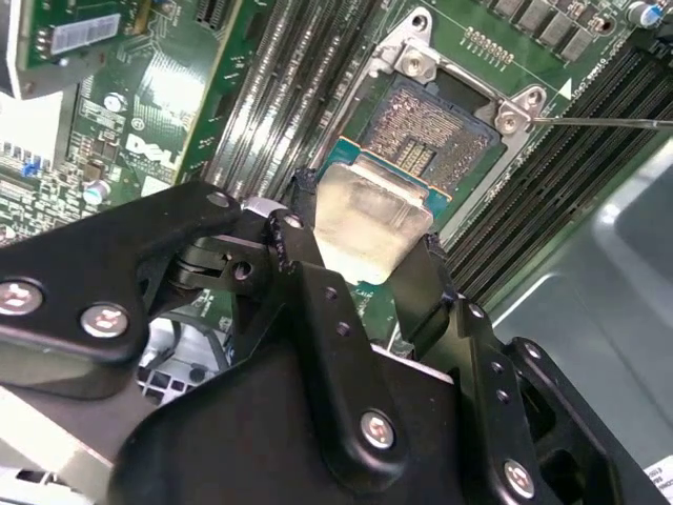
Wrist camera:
I need to know: is the spot at pixel (153,20) nearer the camera than the spot at pixel (492,284) is? True or false?
true

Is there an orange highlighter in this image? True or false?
false

Can you see the cpu? True or false?
true

